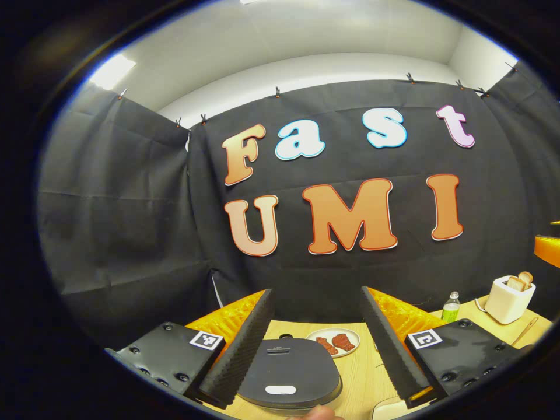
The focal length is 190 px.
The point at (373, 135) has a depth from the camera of 25.8 inches.
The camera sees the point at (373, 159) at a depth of 25.4 inches.
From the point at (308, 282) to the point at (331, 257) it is 6.7 inches.
